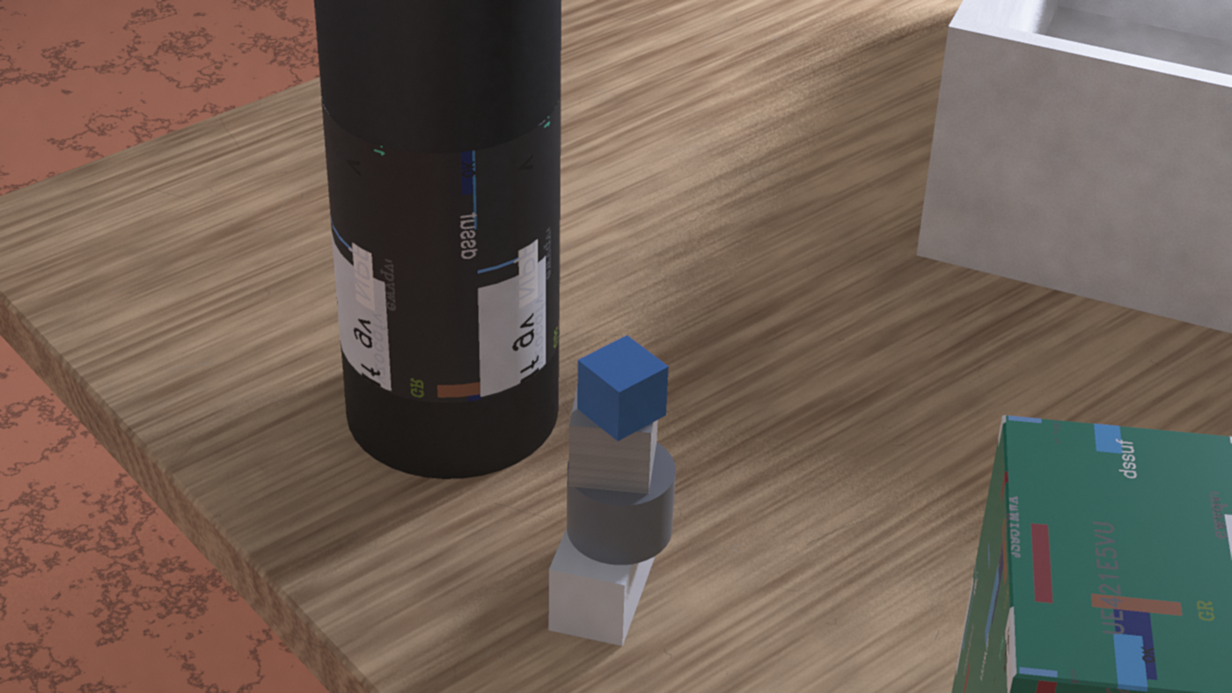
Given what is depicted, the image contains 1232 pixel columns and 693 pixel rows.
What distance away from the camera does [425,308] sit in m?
0.772

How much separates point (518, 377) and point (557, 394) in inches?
1.75

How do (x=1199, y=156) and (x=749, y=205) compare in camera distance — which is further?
(x=749, y=205)

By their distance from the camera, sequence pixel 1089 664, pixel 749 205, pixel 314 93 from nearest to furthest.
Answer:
pixel 1089 664, pixel 749 205, pixel 314 93

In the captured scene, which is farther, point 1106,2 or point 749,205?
point 1106,2

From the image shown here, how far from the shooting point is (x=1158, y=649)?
20.43 inches

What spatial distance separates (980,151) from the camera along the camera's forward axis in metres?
0.906

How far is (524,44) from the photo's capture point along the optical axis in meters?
0.716

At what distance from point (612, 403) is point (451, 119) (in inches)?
4.50

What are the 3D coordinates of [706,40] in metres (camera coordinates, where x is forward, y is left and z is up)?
(1.098, -0.048, 0.163)

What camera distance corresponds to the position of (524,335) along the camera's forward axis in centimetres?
79.6

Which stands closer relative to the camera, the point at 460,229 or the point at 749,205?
the point at 460,229

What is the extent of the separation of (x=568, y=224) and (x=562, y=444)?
15.4cm

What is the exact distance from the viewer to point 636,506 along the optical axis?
728 mm

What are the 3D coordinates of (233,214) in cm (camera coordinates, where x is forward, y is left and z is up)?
(96.4, 17.8, 6.2)

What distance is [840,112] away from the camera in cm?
104.5

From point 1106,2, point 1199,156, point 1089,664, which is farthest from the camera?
point 1106,2

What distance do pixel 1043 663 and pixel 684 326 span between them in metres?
0.408

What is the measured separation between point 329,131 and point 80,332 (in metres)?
0.203

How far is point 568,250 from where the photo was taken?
3.109ft

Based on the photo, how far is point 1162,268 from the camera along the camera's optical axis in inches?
35.62

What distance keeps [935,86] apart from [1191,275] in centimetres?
21.3

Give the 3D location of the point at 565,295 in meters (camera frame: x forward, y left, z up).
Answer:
(0.921, 0.023, 0.023)
